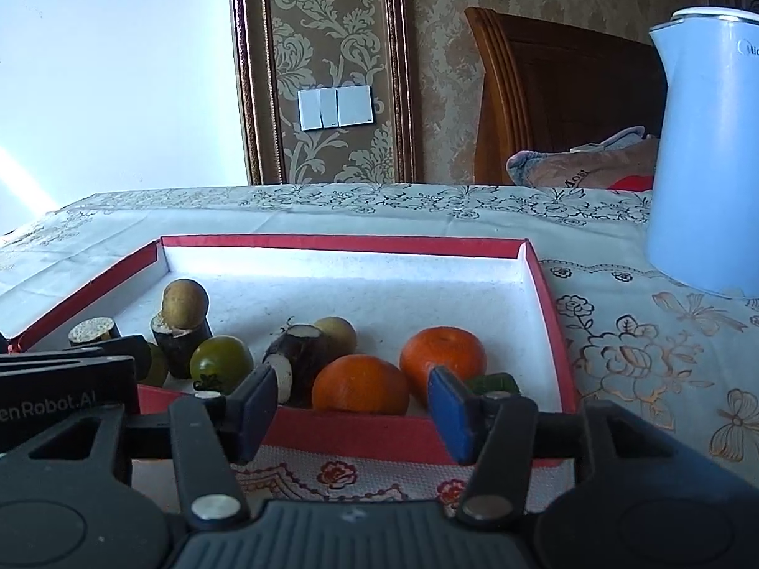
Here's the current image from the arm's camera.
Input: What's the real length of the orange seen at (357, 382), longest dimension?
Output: about 4.1 centimetres
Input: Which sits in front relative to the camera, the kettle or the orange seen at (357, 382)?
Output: the orange
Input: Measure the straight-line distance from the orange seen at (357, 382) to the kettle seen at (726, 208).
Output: about 31.8 centimetres
